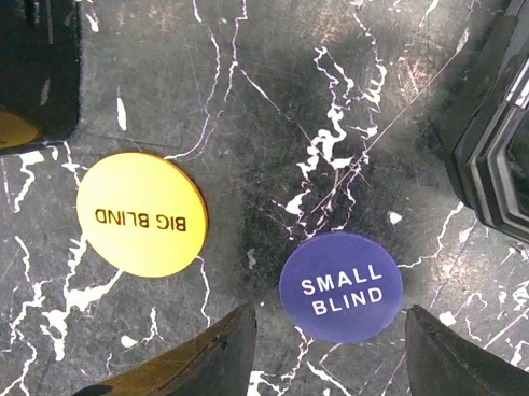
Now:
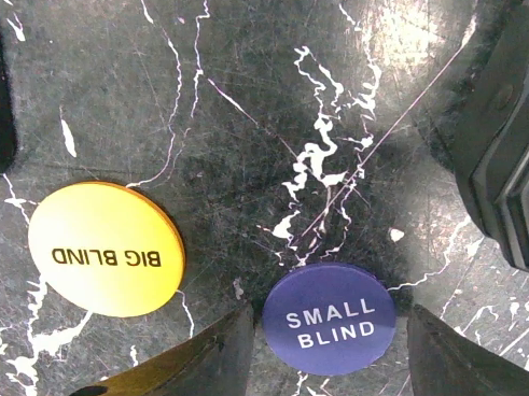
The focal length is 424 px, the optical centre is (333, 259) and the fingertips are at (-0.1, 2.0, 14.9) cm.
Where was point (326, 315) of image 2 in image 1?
[337, 281]
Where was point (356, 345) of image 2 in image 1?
[365, 313]
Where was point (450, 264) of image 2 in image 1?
[443, 249]
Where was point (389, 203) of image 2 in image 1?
[389, 188]
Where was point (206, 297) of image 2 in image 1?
[222, 265]
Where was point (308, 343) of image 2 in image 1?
[322, 310]
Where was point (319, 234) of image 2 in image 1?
[326, 212]
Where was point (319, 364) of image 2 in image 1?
[331, 331]
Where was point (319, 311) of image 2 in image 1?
[331, 277]
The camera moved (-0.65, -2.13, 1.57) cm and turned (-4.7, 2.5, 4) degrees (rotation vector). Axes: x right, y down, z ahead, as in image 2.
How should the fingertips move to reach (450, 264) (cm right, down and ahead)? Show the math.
In image 1: (443, 249)
Lens distortion: small
Corrected for the turn = (443, 249) rotated by (4.7, -2.5, -4) degrees = (422, 207)
Parallax in y = 207 - 264 = -57 px
Pixels from centre = 207 - 259 = -52 px
Depth = (focal length × move down - pixels from centre × move ahead) / parallax = (424 × (-2.13) - (-52) × 1.57) / (-57) = (-903.12 - (-81.64)) / (-57) = -821.48 / (-57) = 14.4 cm
Right of the camera = (x - centre x) × depth / focal length = (450 - 333) × 14.4 / 424 = 4.0 cm
Down from the camera = (y - centre y) × depth / focal length = (264 - 259) × 14.4 / 424 = 0.2 cm
Offset = (right, down, depth) - fingertips = (4.0, 0.2, 14.4) - (-0.1, 2.0, 14.9) = (4.1, -1.8, -0.5) cm
Is that point where the fingertips would close? maybe
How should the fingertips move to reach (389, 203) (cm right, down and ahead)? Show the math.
In image 1: (389, 188)
Lens distortion: small
Corrected for the turn = (389, 188) rotated by (4.7, -2.5, -4) degrees = (365, 149)
Parallax in y = 149 - 203 = -54 px
Pixels from centre = 149 - 259 = -110 px
Depth = (focal length × move down - pixels from centre × move ahead) / parallax = (424 × (-2.13) - (-110) × 1.57) / (-54) = (-903.12 - (-172.7)) / (-54) = -730.42 / (-54) = 13.5 cm
Right of the camera = (x - centre x) × depth / focal length = (389 - 333) × 13.5 / 424 = 1.8 cm
Down from the camera = (y - centre y) × depth / focal length = (203 - 259) × 13.5 / 424 = -1.8 cm
Offset = (right, down, depth) - fingertips = (1.8, -1.8, 13.5) - (-0.1, 2.0, 14.9) = (1.9, -3.8, -1.4) cm
Is that point where the fingertips would close? no
